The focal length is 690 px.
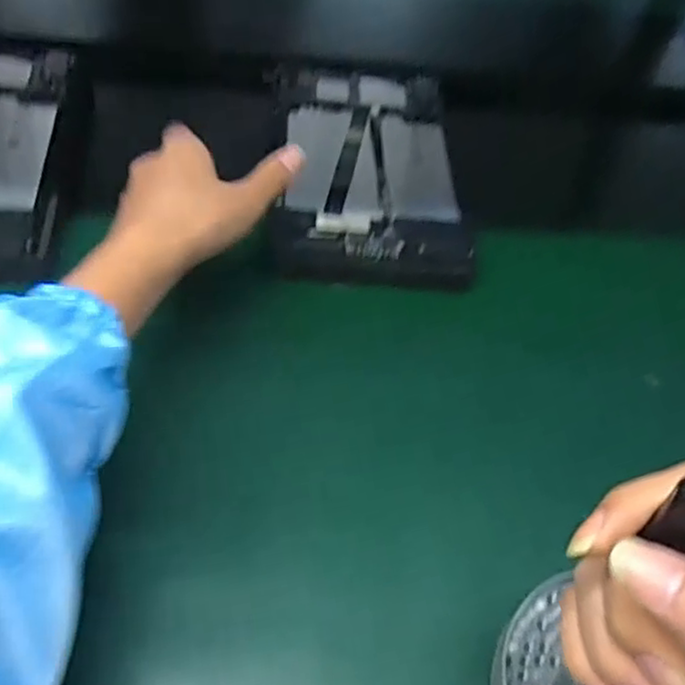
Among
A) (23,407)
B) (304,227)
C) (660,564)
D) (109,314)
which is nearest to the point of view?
(660,564)

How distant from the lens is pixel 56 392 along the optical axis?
0.243 metres

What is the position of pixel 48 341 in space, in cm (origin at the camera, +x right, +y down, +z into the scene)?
(-10.7, 0.0, 25.3)

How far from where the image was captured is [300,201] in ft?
1.669

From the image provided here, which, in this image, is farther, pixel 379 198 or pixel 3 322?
pixel 379 198

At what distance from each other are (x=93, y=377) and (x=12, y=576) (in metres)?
0.076

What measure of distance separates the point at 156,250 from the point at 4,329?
97 mm

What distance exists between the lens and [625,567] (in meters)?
0.194

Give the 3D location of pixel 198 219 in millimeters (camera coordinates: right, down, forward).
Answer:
(-75, -64, 360)

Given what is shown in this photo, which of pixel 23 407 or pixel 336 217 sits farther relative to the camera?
pixel 336 217

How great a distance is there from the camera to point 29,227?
0.459m

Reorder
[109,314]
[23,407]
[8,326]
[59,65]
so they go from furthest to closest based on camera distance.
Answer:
[59,65] > [109,314] > [8,326] > [23,407]

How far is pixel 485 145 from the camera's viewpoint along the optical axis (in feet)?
2.963

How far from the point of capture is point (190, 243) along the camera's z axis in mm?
354

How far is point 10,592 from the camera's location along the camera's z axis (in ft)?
0.722

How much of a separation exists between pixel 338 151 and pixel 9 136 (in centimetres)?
24.8

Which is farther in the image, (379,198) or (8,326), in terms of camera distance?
(379,198)

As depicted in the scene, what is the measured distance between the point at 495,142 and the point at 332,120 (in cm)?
39.1

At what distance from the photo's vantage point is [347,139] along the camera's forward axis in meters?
0.568

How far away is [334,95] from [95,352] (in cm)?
41.3

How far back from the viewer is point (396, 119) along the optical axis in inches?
23.32

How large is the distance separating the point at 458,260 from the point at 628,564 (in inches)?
12.63

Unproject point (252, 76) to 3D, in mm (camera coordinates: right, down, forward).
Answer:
(-79, -235, 612)
